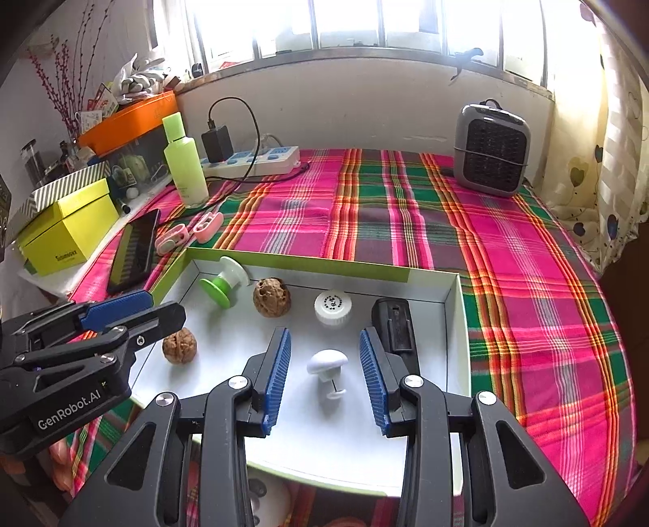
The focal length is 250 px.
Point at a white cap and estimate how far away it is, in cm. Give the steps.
Position in the image: (332, 304)
Endpoints: (314, 308), (351, 308)
Size in pixels = 351 - 314 = 37 px
True size ~ 2.6 cm
Depth = focal length * true size / size in pixels = 250 * 2.6 / 37 = 17.6 cm
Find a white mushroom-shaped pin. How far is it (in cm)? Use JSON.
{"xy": [325, 365], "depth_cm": 14.0}
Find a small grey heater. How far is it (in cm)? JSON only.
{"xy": [492, 138], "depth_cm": 24.8}
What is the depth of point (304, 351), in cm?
17.2
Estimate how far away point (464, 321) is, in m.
0.136
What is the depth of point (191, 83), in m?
0.430
